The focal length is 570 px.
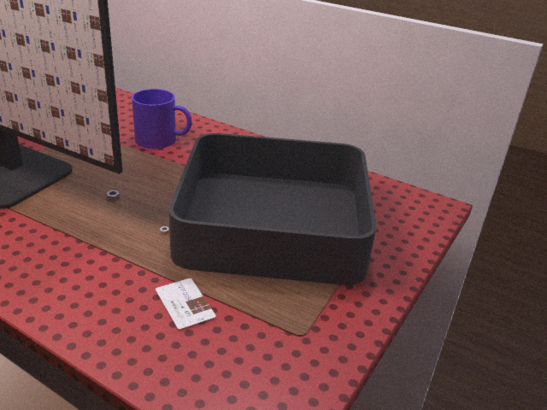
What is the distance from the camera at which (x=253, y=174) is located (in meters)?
1.047

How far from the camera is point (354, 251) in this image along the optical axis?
0.782 metres

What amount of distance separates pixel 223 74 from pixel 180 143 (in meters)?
0.311

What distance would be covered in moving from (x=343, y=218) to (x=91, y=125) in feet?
1.411

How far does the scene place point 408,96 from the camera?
1163 millimetres

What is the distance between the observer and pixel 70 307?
740 millimetres

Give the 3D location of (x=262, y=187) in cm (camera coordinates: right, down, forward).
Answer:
(-1.9, -3.2, 101.9)

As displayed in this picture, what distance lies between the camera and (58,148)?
886mm

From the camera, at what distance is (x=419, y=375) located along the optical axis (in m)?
1.482

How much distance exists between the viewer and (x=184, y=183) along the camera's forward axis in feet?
2.865

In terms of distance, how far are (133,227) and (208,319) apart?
0.783 ft

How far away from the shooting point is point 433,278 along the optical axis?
1327 millimetres

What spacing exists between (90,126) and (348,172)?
1.500ft

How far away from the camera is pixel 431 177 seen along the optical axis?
1217 millimetres

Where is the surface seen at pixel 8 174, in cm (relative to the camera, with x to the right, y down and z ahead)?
(-47.2, -5.4, 98.3)

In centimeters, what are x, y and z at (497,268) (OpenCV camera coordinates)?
(90.2, 25.7, 233.4)
